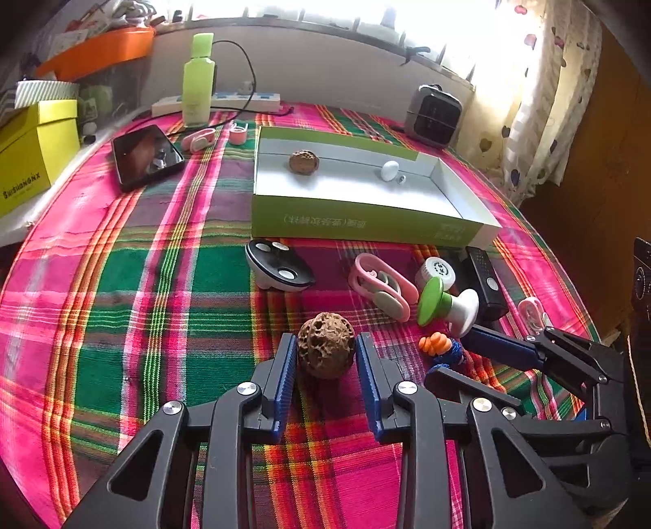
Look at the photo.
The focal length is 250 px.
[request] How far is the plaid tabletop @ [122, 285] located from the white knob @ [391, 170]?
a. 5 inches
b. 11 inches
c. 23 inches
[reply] b.
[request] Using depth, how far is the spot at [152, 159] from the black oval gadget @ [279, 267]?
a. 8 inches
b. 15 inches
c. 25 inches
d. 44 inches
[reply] a.
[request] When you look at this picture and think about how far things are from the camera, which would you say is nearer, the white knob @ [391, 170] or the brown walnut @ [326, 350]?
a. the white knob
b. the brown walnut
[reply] b.
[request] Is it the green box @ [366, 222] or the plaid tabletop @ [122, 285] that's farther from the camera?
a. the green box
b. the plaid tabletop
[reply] a.
